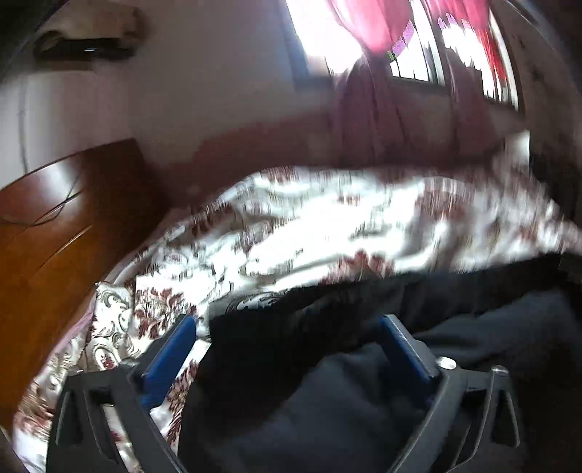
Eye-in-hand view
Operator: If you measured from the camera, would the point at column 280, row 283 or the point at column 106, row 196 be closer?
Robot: The point at column 280, row 283
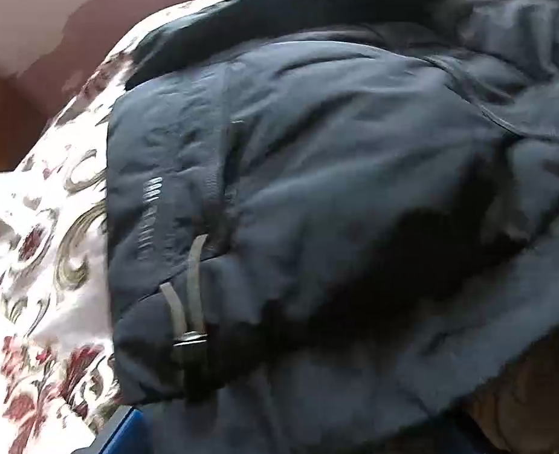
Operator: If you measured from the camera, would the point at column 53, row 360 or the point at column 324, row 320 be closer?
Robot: The point at column 324, row 320
